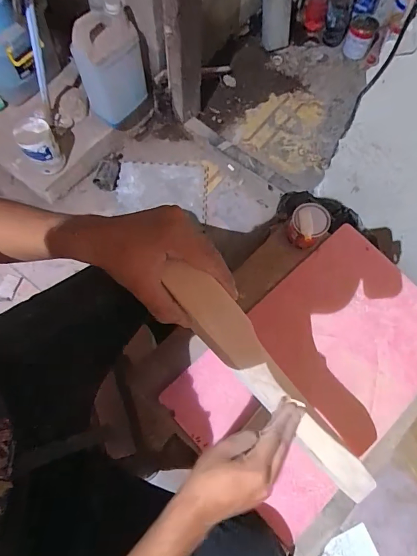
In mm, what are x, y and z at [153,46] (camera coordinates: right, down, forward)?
(-161, -686, 1158)

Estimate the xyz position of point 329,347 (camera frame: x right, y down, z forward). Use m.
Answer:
(0.235, 0.136, 0.714)

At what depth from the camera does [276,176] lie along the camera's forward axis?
1.299 m

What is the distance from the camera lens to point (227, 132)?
139.4 centimetres

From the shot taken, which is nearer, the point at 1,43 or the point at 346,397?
the point at 346,397

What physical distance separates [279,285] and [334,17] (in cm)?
121.8

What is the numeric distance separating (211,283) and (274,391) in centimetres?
15.3

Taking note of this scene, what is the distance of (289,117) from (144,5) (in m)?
0.600

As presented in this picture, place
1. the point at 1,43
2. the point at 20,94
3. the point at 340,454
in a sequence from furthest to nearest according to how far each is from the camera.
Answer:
the point at 20,94 → the point at 1,43 → the point at 340,454

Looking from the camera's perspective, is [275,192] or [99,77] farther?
[275,192]

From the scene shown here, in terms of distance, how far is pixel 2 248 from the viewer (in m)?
0.394

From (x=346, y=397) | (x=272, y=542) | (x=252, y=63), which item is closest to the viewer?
(x=272, y=542)

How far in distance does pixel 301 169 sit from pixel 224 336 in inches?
44.65

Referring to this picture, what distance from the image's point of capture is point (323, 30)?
1476mm

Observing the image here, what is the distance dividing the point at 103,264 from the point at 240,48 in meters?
1.429

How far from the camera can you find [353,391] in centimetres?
68.1

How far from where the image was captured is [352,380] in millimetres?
688

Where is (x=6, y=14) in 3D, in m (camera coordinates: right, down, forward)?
(-0.575, -0.751, 1.138)

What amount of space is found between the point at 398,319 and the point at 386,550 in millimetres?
668

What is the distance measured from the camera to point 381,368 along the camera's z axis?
0.693m

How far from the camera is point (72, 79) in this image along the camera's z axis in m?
1.284

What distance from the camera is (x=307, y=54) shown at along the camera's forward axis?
1538mm
